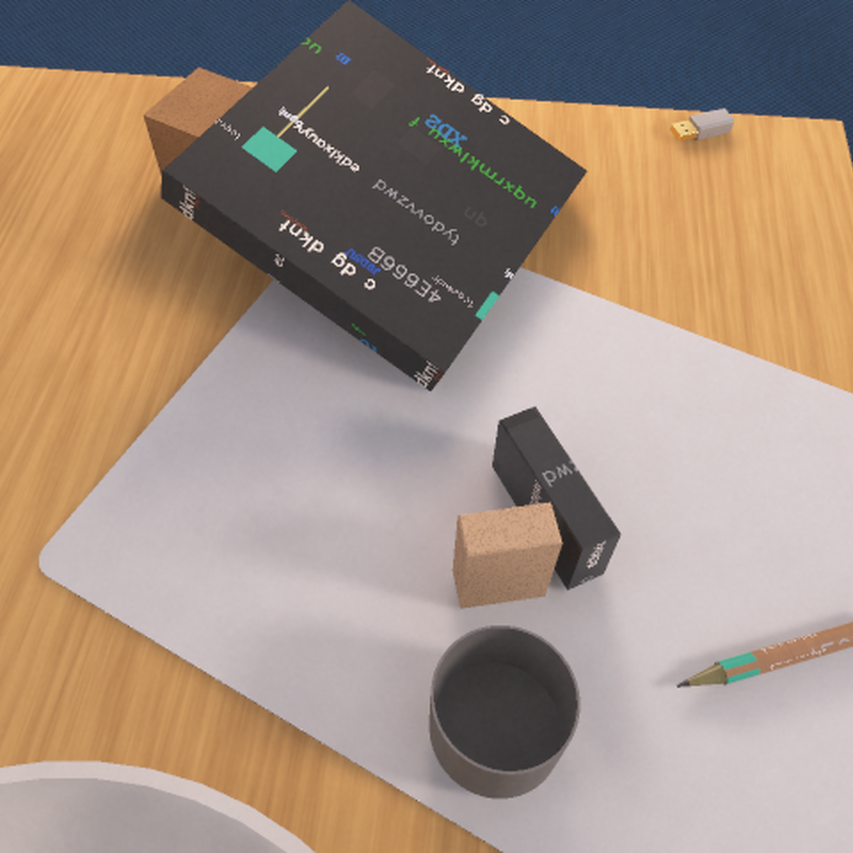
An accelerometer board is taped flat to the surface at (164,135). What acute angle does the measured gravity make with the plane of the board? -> Around 0 degrees.
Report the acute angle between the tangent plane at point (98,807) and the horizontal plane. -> Around 72 degrees.
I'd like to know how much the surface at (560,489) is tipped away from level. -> Around 0 degrees.
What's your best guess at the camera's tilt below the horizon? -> Around 56 degrees.
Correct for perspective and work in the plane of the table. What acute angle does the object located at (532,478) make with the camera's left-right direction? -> Around 64 degrees.
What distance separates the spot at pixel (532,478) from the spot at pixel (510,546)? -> Around 4.5 centimeters.
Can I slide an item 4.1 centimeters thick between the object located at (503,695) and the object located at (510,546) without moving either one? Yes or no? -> No.
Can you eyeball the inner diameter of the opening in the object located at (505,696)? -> Around 5.1 centimeters.
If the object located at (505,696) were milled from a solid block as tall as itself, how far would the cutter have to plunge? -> Around 3.9 centimeters.
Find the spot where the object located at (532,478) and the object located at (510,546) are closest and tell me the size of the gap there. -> Around 0.5 centimeters.
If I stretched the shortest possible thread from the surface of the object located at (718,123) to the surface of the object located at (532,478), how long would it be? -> Around 25.0 centimeters.
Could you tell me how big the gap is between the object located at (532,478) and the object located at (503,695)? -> Around 4.1 centimeters.
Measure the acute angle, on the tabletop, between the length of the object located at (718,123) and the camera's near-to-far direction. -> Around 70 degrees.
